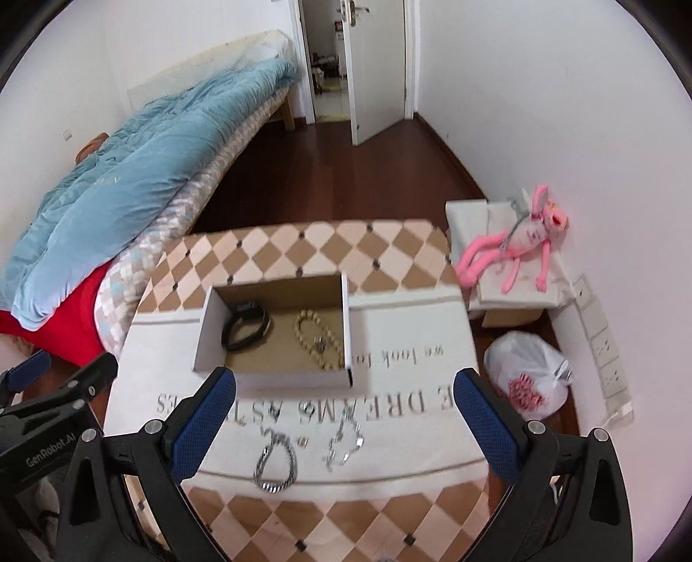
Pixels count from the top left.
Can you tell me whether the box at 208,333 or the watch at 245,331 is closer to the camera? The box is closest.
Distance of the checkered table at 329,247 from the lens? Roughly 45.0 centimeters from the viewpoint.
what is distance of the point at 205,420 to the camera The depth is 7.7 centimeters.
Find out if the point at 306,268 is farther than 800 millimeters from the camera no
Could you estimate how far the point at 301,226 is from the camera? 48.7 centimeters.
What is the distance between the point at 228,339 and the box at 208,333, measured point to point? I'd say 5.5 centimeters.
